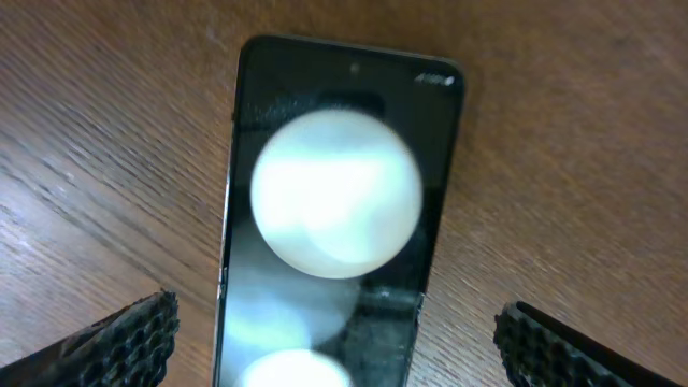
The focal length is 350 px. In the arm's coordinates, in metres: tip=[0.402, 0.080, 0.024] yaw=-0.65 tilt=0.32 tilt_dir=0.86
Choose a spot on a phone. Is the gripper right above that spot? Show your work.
Phone: pixel (347, 109)
Going straight down, the gripper lands at: (340, 276)
Gap right in the picture ≈ 0.002 m
Gap up in the picture ≈ 0.058 m
Picture right, in the arm's axes = (cos(yaw), sin(yaw)) = (cos(-0.65), sin(-0.65)) = (0.796, -0.605)
Picture up, in the arm's axes = (-sin(yaw), cos(yaw)) = (0.605, 0.796)
Move = gap right * picture right + gap up * picture up = 0.002 * (0.796, -0.605) + 0.058 * (0.605, 0.796) = (0.037, 0.045) m
Goal = tip + move = (0.402, 0.080) + (0.037, 0.045) = (0.439, 0.125) m
Length of the move = sqrt(0.037^2 + 0.045^2) = 0.058 m
Lined up (within 0.02 m)? 0.058 >= 0.02, so no
